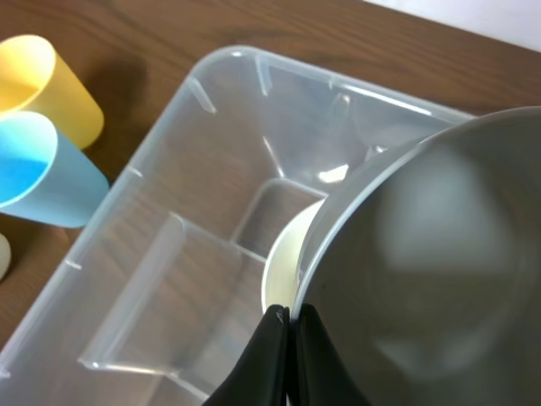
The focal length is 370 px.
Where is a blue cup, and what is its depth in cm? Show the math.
Location: (18, 161)
Opposite edges: (23, 217), (47, 118)
Apparent size = √((47 - 23)² + (217 - 118)²) = 102 px
Actual size ≈ 7.3 cm
Depth = focal length × actual size / apparent size = 370 × 7.3 / 102 = 26.5 cm
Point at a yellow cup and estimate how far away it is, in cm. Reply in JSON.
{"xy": [21, 79], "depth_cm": 31.3}
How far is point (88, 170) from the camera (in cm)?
29.0
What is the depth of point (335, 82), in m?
0.18
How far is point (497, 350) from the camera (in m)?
0.14
